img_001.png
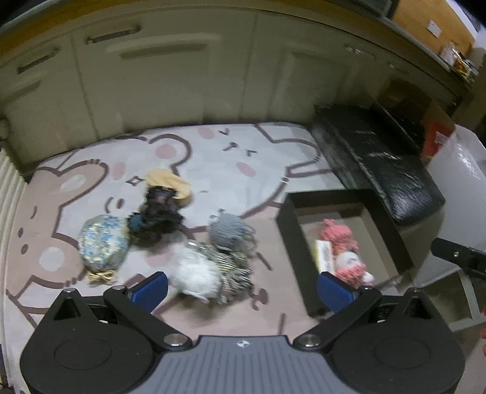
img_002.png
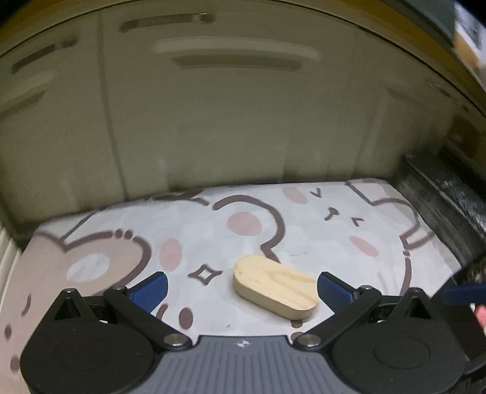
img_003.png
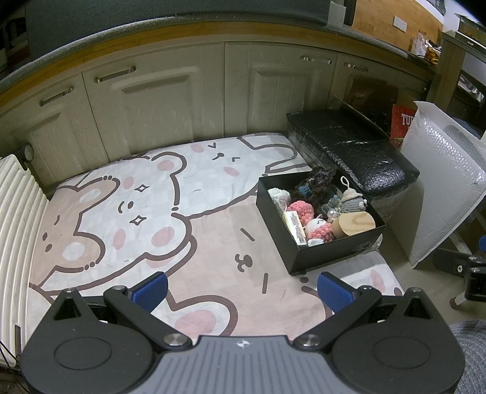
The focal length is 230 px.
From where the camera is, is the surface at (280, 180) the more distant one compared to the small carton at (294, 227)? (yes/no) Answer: Yes.
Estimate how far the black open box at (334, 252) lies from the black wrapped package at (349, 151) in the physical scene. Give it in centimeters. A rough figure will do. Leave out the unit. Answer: 28
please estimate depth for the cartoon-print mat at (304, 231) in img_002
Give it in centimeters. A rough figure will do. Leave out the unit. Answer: 30
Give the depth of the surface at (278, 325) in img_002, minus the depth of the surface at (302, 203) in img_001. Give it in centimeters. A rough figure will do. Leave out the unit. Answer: -17
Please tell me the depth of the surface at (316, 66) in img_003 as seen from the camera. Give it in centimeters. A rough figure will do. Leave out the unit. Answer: 52
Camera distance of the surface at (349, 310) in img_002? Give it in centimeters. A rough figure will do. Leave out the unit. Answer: 8
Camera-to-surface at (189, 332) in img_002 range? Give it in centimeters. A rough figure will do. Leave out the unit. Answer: 19
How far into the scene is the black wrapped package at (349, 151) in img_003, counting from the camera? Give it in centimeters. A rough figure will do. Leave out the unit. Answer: 49
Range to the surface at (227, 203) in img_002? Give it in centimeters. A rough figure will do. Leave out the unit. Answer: 33
